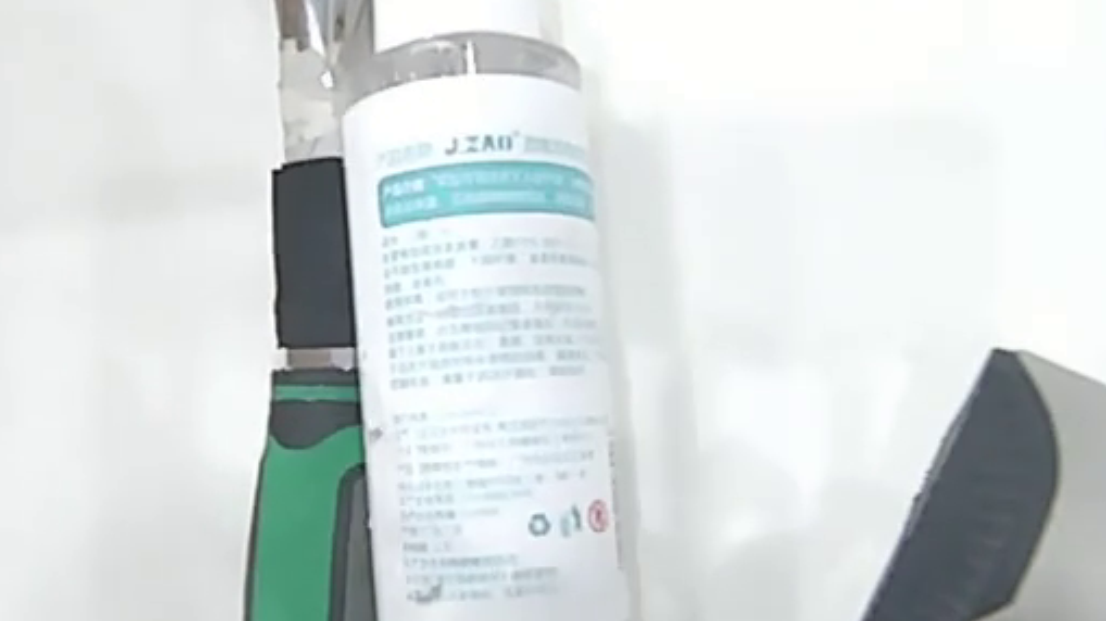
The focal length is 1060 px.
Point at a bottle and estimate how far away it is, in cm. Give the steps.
Pixel: (468, 120)
Edges: (351, 248), (596, 228)
Apparent size = √((596 - 351)² + (248 - 228)²) = 246 px
Real size ≈ 3.8 cm
Distance = focal length × real size / apparent size = 1060 × 3.8 / 246 = 16.4 cm
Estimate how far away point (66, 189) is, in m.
0.235
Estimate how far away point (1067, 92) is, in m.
0.158
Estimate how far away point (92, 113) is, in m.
0.233
